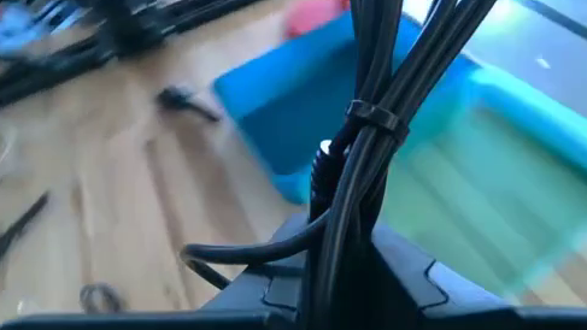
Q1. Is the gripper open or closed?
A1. It can't be told from this photo, because the gripper's jaws can't be made out.

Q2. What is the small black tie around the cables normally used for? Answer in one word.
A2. Bundling

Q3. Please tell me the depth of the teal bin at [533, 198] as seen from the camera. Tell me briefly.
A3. Relative to the camera, the teal bin at [533, 198] sits at a depth of 0.383 meters.

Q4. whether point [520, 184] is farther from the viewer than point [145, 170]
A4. No.

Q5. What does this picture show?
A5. A bundle of black cables held by a tie rises in front of a blurry wooden surface with a blue container and a pale green one on it.

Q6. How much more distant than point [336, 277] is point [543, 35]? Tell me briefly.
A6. Subtracting the depth of point [336, 277] from that of point [543, 35] gives 1.716 meters.

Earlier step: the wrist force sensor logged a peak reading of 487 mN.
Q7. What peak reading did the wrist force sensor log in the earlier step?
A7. The wrist force sensor logged a peak of 487 mN.

